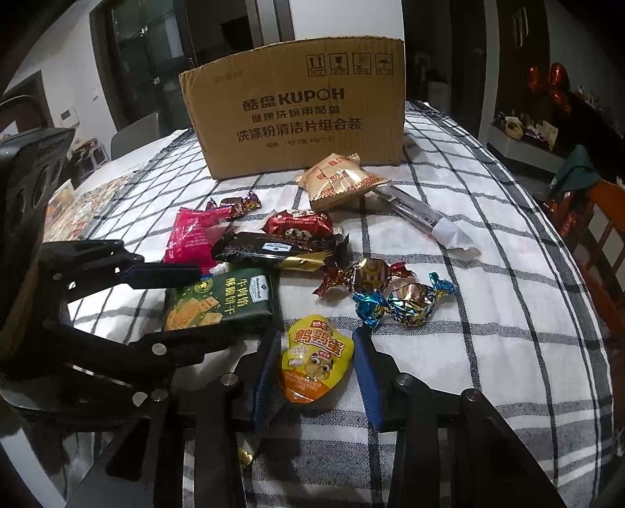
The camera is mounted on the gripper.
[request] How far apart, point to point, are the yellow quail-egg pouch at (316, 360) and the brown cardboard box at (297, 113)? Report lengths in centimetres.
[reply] About 22.3 cm, straight-line.
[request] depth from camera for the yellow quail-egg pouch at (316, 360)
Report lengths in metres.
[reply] I'd say 0.108 m.
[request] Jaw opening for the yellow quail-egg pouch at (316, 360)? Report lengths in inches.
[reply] About 1.3 in, judging by the image.
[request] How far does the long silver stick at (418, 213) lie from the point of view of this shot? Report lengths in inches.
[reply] Its depth is about 6.8 in.
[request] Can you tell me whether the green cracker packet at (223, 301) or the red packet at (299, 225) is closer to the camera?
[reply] Going with the green cracker packet.
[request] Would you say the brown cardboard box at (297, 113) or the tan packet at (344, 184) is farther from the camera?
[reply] The brown cardboard box is farther.
